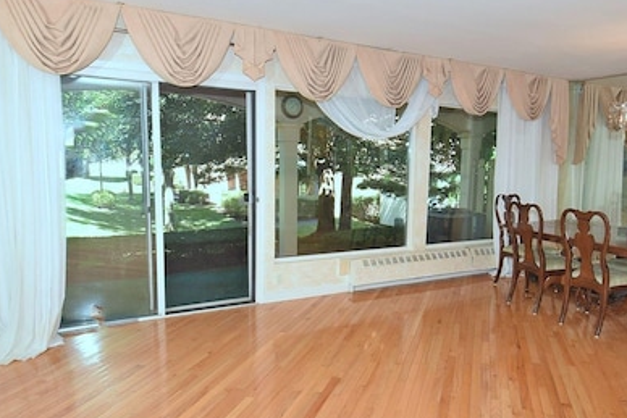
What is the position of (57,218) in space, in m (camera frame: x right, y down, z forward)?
(-1.81, 0.07, 3.68)

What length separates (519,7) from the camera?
325 centimetres

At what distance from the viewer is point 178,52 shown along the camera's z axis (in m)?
3.84

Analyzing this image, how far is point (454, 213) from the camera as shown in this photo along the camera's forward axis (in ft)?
18.9

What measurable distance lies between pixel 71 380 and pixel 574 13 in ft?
13.7

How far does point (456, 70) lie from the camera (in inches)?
200

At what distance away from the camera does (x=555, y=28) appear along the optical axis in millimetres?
3660

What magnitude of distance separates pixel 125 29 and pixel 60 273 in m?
1.88

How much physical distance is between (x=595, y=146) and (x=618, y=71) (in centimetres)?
109

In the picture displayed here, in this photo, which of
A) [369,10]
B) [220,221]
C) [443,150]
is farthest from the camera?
[443,150]

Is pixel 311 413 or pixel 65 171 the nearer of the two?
pixel 311 413

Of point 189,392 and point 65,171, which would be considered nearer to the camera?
point 189,392

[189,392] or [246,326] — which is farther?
[246,326]

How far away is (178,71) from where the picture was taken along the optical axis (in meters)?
3.86

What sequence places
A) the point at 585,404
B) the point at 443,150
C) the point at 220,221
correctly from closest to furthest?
the point at 585,404 → the point at 220,221 → the point at 443,150

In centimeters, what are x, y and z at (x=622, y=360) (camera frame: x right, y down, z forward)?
(220, 108, 314)

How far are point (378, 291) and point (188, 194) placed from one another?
2.18m

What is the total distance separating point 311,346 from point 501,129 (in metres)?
3.67

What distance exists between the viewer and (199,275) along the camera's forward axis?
473cm

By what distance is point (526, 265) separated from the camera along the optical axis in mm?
4364

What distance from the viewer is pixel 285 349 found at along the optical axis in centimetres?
353

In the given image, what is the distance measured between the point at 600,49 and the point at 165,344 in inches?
178

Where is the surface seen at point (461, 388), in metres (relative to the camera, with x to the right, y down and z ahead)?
(0.92, 1.11, 2.84)
